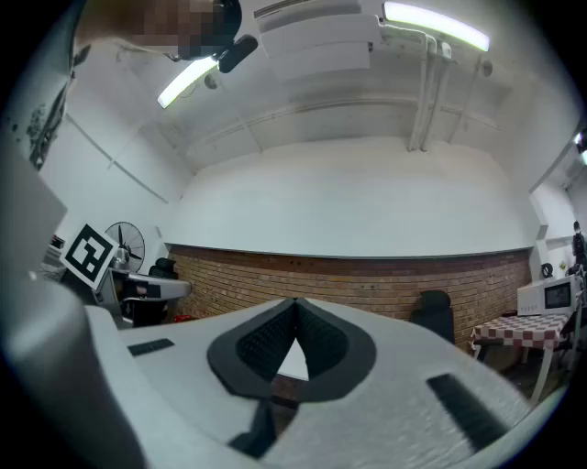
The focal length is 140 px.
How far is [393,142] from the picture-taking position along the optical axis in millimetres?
1407

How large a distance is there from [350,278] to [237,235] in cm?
121.6

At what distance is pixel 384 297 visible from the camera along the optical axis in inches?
36.96

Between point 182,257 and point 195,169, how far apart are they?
2049 mm

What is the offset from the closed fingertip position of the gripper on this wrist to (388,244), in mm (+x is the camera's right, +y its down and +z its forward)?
(749, 49, 874)

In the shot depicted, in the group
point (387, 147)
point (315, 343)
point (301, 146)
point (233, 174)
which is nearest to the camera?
point (315, 343)

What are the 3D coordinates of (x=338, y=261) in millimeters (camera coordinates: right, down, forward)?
(385, 268, 1178)

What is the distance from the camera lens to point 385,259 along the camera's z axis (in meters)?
1.059

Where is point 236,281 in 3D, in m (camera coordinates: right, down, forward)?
(-0.638, 0.543, 1.373)

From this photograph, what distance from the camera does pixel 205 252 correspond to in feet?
5.517

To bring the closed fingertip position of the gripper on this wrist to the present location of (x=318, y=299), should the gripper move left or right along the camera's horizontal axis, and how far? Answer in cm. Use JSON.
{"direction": "right", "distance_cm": 20.3}

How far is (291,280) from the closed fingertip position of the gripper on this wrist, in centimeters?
118.6

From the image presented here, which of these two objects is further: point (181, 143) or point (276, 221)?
point (181, 143)

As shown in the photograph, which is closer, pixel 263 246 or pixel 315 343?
pixel 315 343

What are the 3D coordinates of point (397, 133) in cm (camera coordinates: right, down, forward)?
(141.0, -135.8, 140.6)

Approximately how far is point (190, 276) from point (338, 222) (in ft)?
6.607

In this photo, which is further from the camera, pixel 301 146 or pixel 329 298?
pixel 301 146

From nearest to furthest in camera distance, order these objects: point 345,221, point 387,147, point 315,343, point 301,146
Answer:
point 315,343 → point 345,221 → point 387,147 → point 301,146

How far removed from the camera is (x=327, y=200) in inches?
51.69

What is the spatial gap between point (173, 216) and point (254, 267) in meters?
2.166

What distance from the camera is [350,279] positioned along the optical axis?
3.552ft

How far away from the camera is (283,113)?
1.521 metres

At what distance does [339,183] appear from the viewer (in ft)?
4.459

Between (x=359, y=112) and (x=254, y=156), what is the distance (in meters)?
1.688

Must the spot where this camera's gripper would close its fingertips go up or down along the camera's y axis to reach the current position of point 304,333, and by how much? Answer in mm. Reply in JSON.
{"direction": "down", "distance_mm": 27}

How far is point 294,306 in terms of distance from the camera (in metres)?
0.102

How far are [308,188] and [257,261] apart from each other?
95.4cm
